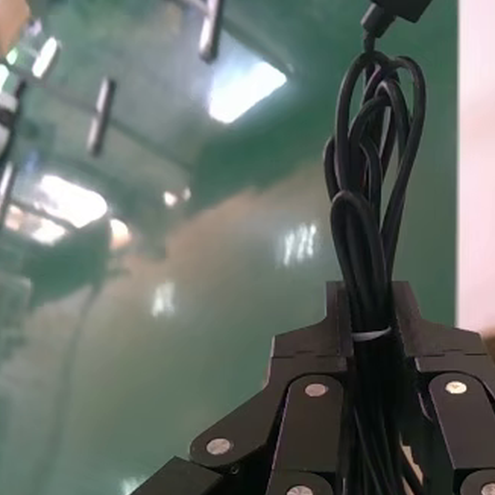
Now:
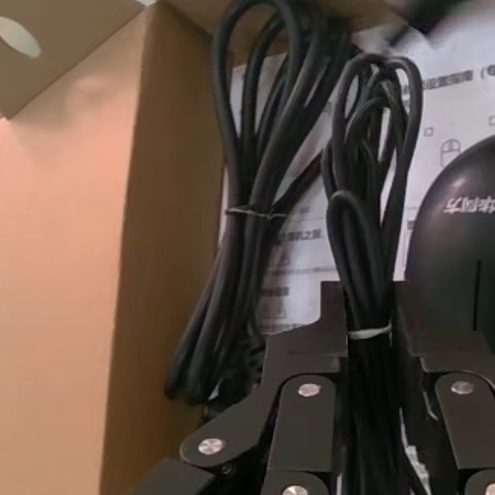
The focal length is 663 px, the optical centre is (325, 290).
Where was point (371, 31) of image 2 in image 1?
out of view
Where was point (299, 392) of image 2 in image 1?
on the gripper
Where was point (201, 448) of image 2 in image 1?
on the gripper
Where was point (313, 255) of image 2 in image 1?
out of view
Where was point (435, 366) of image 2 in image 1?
on the gripper
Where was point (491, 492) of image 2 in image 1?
on the gripper
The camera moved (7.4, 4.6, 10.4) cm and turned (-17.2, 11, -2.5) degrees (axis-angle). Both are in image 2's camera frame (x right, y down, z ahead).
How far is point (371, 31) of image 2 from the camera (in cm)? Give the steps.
Match in image 1: out of view, so can't triangulate
Depth by eye: about 29.4 cm
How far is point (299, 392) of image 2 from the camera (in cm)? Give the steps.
Match in image 1: it moves with the camera, so can't triangulate
Depth by eye: about 12.1 cm
